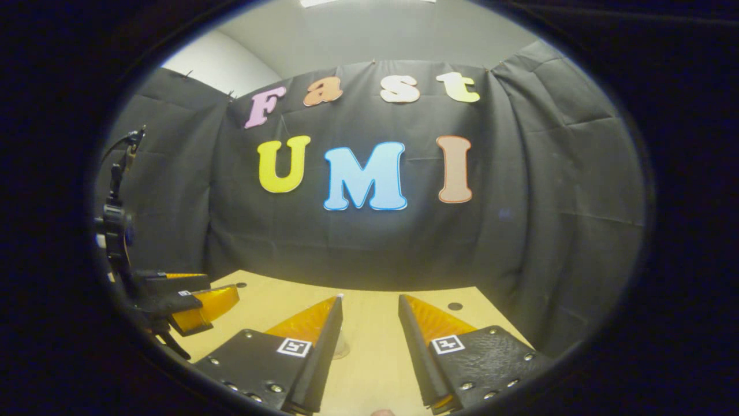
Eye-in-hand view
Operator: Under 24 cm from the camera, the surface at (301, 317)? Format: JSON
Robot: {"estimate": true}
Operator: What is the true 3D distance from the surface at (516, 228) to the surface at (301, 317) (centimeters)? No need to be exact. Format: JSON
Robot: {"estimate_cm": 79}
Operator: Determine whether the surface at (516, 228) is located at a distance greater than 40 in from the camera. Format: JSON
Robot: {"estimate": false}
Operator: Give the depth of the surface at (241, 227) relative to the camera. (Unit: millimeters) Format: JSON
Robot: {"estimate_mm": 815}
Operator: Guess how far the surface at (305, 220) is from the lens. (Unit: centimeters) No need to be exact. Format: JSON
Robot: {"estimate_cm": 78}
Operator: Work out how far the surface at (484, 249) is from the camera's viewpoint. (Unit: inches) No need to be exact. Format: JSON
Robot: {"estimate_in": 25}
